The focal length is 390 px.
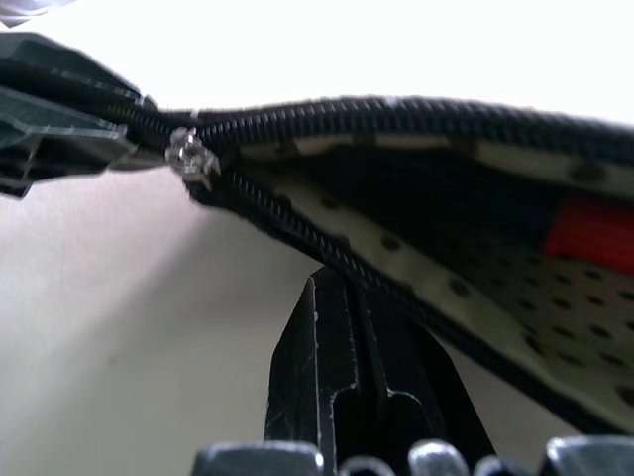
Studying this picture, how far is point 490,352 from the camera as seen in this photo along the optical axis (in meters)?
0.060

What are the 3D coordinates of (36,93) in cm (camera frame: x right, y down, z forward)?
(-5.7, -3.0, 7.9)

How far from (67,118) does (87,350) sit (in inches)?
3.04

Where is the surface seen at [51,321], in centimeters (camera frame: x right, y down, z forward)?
(-9.0, 2.9, 13.4)

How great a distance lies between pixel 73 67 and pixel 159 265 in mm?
71

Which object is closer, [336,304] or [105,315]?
[336,304]

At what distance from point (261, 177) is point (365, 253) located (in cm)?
2.5

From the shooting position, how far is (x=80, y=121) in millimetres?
78

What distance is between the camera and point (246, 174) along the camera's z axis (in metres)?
0.072

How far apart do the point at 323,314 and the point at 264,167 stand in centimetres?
3.0

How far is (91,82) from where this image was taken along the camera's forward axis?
79mm

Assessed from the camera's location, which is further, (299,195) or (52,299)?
(52,299)

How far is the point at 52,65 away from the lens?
7.8 cm

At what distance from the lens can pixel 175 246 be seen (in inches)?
5.46

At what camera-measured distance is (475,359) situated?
6.1 cm

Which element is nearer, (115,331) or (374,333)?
(374,333)

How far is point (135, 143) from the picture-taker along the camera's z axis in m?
0.081
